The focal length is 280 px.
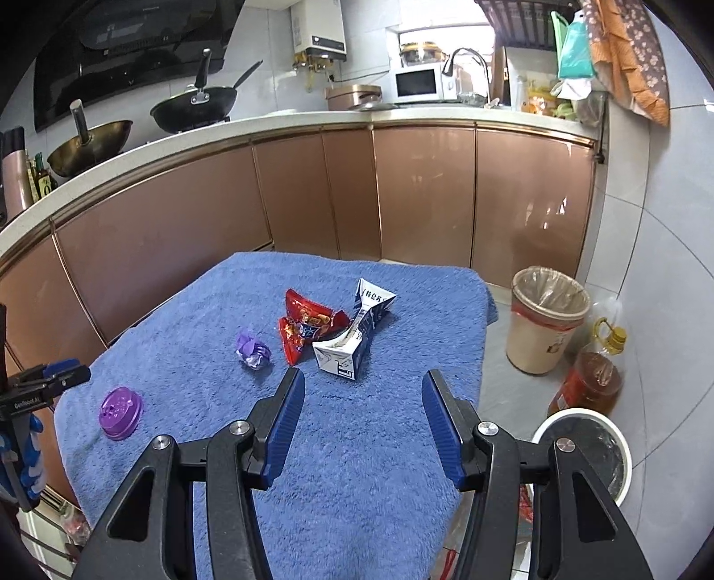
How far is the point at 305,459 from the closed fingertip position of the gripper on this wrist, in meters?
0.148

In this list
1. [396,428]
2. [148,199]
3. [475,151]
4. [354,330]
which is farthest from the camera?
[475,151]

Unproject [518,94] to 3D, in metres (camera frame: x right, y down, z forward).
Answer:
(0.797, -1.076, 0.932)

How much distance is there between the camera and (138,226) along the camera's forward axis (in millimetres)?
452

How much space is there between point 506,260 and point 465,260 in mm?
182

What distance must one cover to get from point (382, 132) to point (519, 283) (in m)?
0.817

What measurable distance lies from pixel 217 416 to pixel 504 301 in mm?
1168

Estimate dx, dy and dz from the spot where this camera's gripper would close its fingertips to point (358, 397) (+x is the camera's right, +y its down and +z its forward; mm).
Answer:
(-7, 60, 144)

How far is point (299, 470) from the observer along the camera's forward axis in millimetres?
208

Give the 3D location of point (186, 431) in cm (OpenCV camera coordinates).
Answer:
(-20.0, 14.4, 23.9)

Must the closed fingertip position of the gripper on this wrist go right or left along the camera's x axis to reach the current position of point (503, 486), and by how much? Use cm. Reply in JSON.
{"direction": "right", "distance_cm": 3.3}

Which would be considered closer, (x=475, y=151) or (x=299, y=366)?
(x=299, y=366)

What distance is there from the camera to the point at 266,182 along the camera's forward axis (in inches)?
28.38

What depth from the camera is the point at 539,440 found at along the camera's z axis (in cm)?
36.9

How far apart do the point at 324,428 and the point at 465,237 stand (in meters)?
1.020

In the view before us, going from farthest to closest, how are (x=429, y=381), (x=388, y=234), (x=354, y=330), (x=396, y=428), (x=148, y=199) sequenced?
(x=388, y=234), (x=148, y=199), (x=354, y=330), (x=396, y=428), (x=429, y=381)

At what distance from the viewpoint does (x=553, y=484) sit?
49 millimetres

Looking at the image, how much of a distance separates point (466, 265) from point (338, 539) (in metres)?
1.141

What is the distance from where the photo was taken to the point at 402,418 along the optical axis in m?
0.246

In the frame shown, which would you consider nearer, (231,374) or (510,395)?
(231,374)

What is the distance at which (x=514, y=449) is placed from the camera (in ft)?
0.207

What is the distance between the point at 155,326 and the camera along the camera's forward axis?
0.414 m

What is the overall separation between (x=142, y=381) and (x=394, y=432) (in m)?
0.365

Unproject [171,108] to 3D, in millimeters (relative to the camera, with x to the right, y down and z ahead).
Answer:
(-614, -624, 545)

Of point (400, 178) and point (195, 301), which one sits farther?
point (400, 178)

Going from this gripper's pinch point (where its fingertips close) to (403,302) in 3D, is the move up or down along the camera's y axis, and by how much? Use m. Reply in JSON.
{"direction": "up", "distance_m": 0.038}

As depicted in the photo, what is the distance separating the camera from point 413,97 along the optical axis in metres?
1.269
